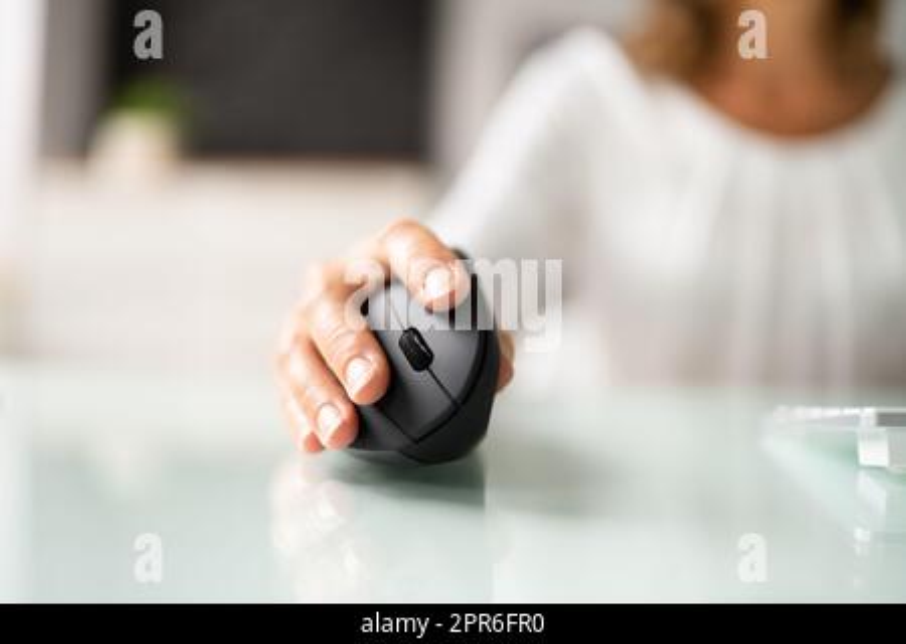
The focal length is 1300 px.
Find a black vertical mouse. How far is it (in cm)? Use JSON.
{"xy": [429, 379], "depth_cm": 52.8}
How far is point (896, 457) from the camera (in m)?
0.537
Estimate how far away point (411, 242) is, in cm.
57.2
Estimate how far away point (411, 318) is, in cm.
54.3
